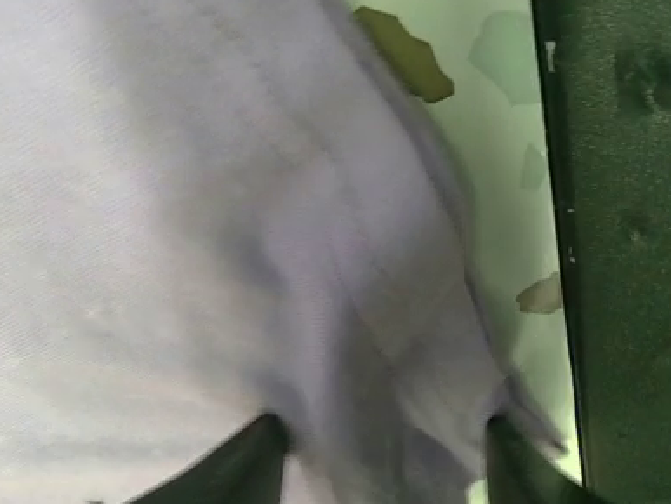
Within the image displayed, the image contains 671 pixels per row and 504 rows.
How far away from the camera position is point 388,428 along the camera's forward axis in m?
0.137

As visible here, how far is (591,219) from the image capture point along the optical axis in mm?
107

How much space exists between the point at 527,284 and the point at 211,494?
6.2 centimetres

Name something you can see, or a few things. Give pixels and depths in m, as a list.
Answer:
- lavender cloth (115, 238): 0.122 m

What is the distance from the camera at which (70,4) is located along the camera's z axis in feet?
0.328

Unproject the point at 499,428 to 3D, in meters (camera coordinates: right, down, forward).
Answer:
(0.031, 0.033, 0.124)

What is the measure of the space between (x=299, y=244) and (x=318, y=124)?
0.069 feet

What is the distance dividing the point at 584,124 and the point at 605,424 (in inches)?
2.72

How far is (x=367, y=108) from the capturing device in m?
0.102

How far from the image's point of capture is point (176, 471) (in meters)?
0.160

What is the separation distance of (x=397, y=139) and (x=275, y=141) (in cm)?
1.9

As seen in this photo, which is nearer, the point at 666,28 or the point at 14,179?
the point at 666,28

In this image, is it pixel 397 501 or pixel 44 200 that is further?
pixel 397 501

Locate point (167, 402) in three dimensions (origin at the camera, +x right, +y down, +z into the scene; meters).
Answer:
(-0.035, 0.032, 0.146)

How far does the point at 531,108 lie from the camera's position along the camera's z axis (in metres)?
0.099

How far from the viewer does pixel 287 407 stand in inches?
5.44

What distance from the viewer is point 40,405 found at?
0.151m

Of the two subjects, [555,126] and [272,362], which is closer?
[555,126]
